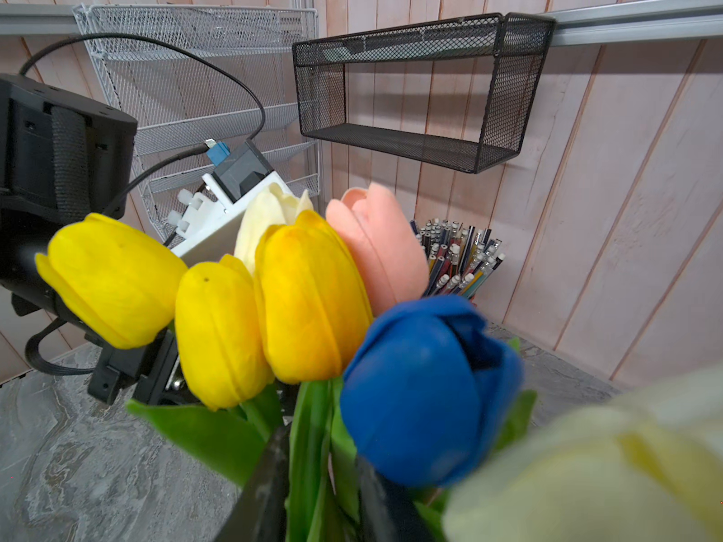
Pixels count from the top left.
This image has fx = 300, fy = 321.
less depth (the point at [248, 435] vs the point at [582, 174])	point at [248, 435]
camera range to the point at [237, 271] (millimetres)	95
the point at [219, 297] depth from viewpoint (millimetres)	85
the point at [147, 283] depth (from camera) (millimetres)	93
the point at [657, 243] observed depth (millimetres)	389
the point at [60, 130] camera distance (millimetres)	129
